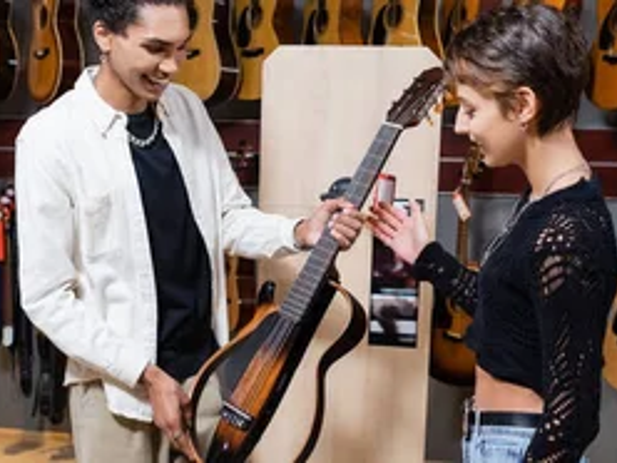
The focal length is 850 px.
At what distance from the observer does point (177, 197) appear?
1.59m

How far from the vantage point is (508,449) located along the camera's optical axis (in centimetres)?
115

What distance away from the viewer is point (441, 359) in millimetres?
2943

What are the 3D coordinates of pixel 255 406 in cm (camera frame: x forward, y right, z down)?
(156, -10, 32)

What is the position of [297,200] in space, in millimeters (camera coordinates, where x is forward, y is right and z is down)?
(2082, -29, -77)

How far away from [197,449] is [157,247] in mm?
400

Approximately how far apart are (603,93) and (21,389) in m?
2.50

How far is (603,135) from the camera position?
290 centimetres

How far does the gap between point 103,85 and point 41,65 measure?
5.66 feet

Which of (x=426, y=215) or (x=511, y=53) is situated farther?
(x=426, y=215)

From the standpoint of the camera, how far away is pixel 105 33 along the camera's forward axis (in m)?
1.50

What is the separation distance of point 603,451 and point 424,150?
163 cm

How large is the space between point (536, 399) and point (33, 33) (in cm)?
265

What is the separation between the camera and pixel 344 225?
1549 mm

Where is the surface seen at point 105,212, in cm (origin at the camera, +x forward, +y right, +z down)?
(150, -36, -3)

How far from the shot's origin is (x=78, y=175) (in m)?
1.47

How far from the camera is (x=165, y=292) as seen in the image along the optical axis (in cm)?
157

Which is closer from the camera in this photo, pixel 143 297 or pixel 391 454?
pixel 143 297

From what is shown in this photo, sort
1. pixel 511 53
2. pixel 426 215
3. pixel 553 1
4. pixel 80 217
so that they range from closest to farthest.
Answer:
pixel 511 53, pixel 80 217, pixel 426 215, pixel 553 1

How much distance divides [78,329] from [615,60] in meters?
1.93

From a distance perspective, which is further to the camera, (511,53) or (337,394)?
(337,394)

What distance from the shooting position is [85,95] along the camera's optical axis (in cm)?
153

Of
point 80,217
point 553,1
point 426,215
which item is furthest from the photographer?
point 553,1
